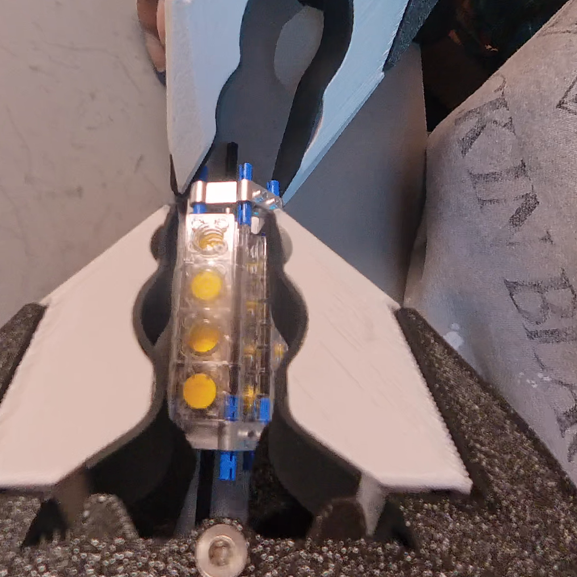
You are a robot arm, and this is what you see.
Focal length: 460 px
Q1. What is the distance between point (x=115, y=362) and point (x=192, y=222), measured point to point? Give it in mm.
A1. 79 mm

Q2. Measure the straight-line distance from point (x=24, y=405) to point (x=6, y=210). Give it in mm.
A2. Roughly 83 mm.

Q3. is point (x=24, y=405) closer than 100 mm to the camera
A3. yes

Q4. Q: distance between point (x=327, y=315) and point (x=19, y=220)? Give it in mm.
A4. approx 100 mm

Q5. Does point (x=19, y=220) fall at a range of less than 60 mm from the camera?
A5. no

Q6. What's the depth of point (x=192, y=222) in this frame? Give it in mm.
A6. It's 150 mm away.

